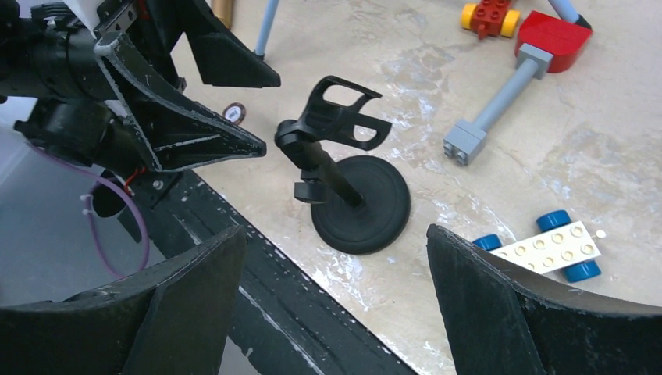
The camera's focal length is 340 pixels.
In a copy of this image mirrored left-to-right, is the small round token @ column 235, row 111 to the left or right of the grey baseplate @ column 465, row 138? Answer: Right
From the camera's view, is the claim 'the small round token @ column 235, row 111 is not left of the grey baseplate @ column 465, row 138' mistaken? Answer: Yes
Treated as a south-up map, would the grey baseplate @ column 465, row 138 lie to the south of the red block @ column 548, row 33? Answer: No
